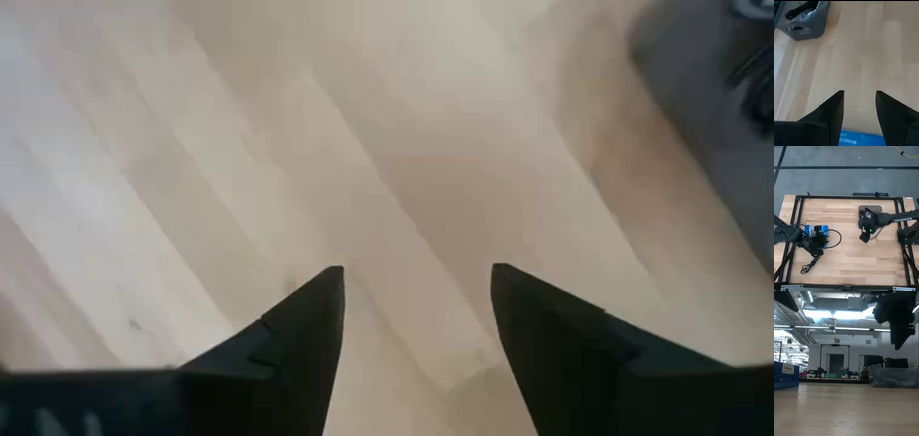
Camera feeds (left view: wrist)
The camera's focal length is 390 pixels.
Projected onto the approach axis, the distance from the fingertips to the grey bin seen at (726,84) comes to 100 millimeters.
To face the grey bin seen at (726,84) head-on, the hand should translate 150 millimeters right and 51 millimeters up.
